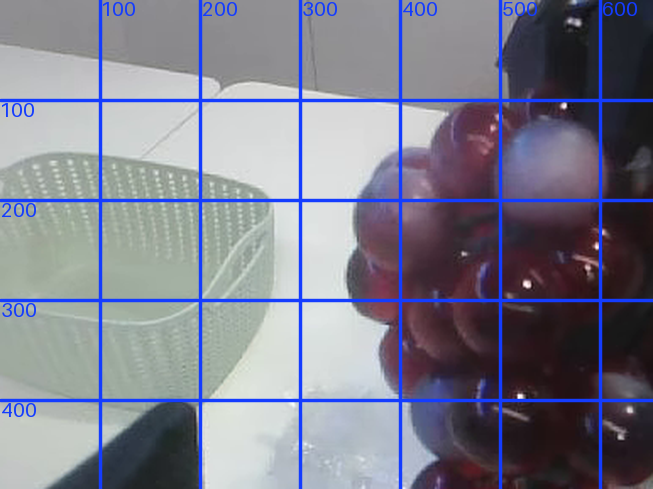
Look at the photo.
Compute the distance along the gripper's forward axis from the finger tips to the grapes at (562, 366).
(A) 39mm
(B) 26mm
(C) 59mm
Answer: (A) 39mm
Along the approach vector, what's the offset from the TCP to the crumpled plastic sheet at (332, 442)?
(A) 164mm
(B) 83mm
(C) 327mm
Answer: (C) 327mm
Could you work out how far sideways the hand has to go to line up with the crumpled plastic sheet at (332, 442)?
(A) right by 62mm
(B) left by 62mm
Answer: (B) left by 62mm
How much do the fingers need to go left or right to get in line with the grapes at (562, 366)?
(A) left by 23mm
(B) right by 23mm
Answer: (B) right by 23mm
